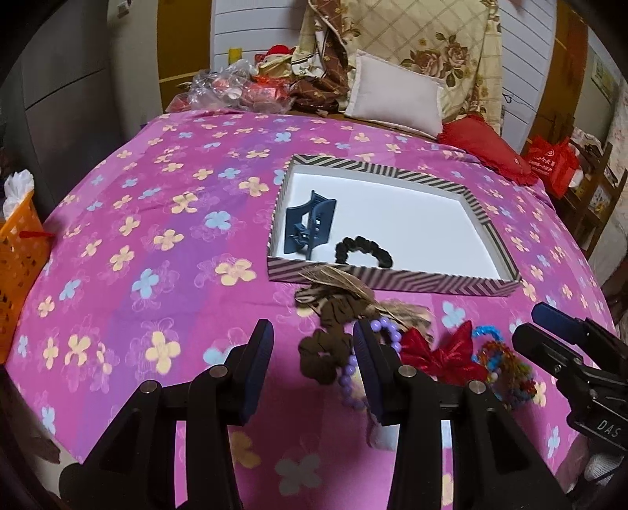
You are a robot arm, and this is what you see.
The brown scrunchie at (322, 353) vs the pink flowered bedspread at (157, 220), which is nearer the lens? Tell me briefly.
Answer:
The brown scrunchie, by the look of it.
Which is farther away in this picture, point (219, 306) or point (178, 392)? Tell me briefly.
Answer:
Farther: point (219, 306)
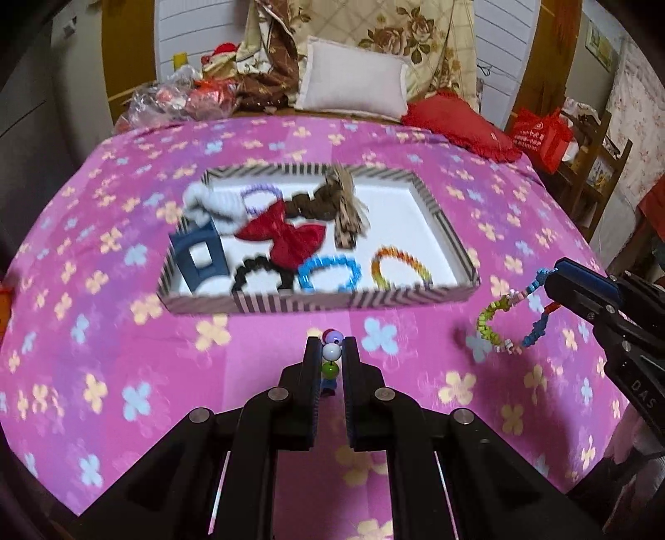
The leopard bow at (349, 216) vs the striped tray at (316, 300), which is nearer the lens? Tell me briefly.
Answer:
The striped tray, by the look of it.
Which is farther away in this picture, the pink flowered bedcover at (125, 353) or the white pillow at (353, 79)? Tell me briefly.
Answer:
Farther: the white pillow
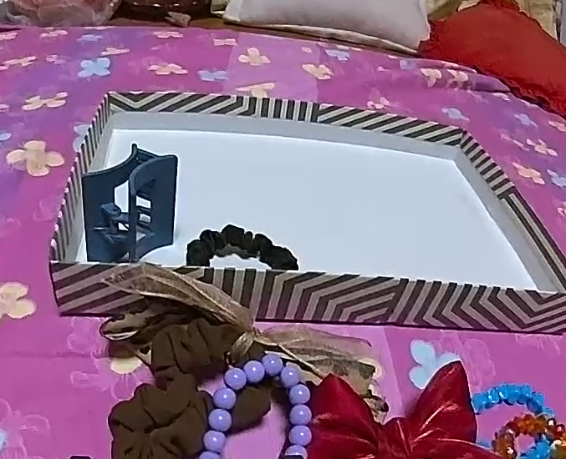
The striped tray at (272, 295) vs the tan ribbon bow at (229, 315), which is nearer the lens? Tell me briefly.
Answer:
The tan ribbon bow, by the look of it.
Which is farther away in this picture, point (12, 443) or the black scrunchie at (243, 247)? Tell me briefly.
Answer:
Farther: the black scrunchie at (243, 247)
